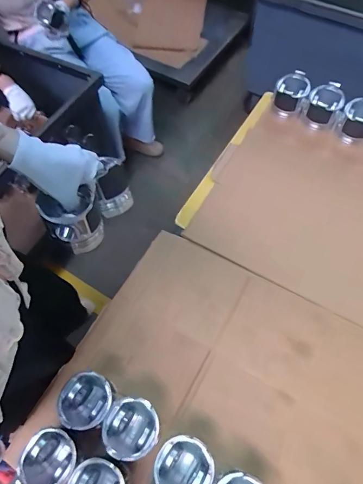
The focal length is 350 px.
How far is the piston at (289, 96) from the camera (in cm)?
90.1
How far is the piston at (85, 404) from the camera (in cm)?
57.4
